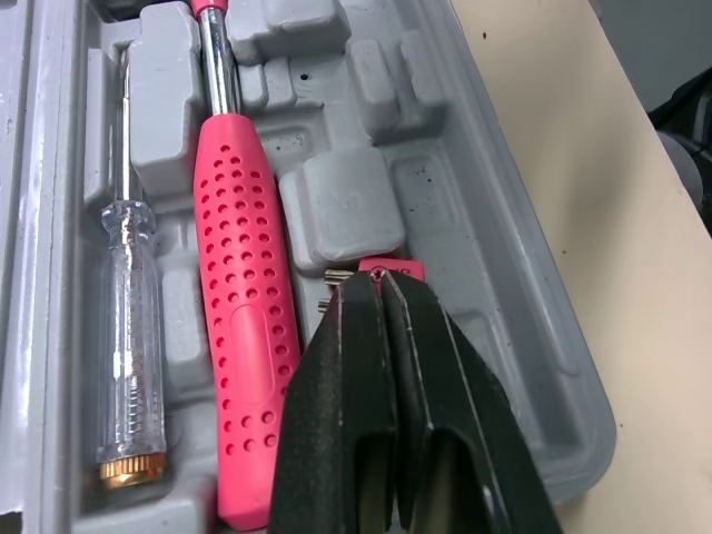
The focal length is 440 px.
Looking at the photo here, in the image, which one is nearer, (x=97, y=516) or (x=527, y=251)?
(x=97, y=516)

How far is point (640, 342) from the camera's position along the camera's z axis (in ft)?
0.369

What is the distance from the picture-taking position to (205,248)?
11.3cm

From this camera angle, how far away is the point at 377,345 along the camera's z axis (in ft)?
0.216

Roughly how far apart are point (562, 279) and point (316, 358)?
7.5cm

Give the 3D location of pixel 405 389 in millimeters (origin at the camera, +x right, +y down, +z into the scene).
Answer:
(7, 18, 62)

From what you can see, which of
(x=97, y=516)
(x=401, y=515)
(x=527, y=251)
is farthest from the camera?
(x=527, y=251)

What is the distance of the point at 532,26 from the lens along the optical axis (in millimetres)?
155

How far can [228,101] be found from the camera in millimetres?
129

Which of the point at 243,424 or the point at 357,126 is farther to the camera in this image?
the point at 357,126

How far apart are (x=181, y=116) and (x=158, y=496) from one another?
3.86 inches

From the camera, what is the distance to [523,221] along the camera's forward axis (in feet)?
0.380

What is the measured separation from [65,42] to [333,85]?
8.0cm

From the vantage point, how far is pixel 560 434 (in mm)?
99

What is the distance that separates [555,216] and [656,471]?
0.069m

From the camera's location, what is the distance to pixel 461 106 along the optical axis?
0.127 metres

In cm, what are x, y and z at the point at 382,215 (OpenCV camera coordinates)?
(0.7, -1.3, 11.6)

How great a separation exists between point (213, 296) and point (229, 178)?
32 millimetres

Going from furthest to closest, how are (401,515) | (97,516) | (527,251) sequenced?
(527,251), (97,516), (401,515)

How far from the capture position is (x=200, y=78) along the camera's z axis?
0.131 meters

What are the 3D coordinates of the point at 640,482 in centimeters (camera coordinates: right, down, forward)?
(6.8, 5.2, 10.2)

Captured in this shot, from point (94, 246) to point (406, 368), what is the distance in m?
0.093
